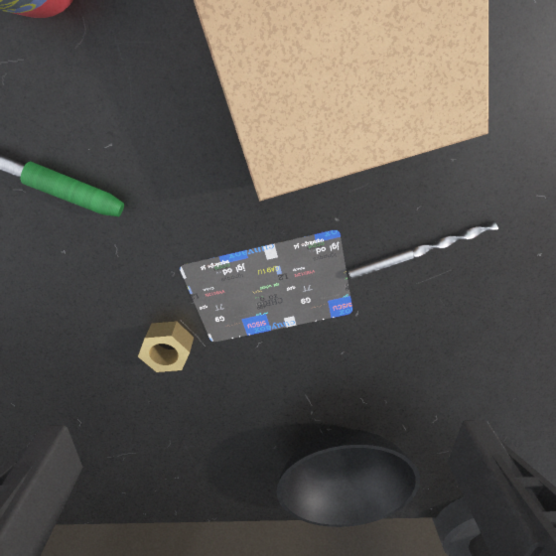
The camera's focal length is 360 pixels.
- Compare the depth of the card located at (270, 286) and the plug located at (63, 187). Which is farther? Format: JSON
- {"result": "card"}
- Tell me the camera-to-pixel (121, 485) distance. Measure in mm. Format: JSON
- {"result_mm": 288}
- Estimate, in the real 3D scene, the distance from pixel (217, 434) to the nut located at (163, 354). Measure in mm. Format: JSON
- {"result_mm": 85}
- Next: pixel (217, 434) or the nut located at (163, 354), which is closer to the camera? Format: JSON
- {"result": "nut located at (163, 354)"}
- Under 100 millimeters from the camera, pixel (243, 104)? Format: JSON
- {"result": false}
